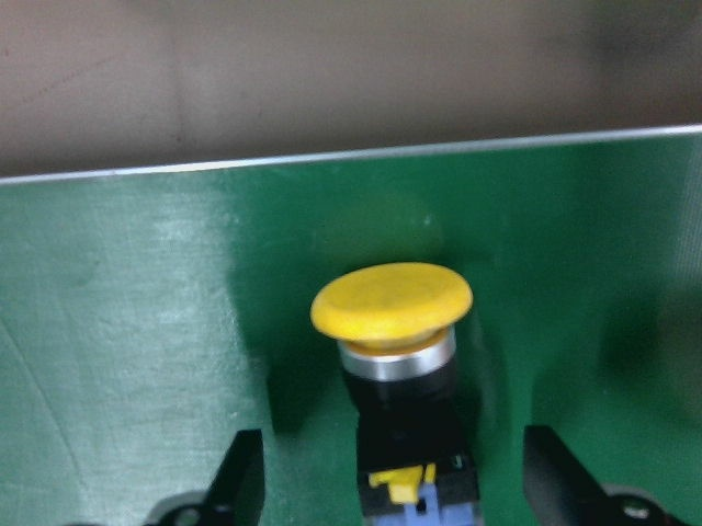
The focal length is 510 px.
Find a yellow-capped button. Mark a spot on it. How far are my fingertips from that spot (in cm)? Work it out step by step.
Where the fingertips would meet: pixel (391, 450), depth ≈ 16.0 cm
Yellow-capped button: pixel (378, 306), depth ≈ 13.1 cm
Ahead = object depth − fingertip depth = 13.1 − 16.0 = -2.9 cm
Right of the fingertips ≈ -0.5 cm
Down from the fingertips ≈ -4.8 cm
Total distance = √(ahead² + right² + down²) = √((-2.9)² + (-0.5)² + (-4.8)²) = 5.6 cm
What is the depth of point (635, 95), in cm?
19.5
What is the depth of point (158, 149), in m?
0.20
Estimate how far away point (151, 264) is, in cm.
14.1
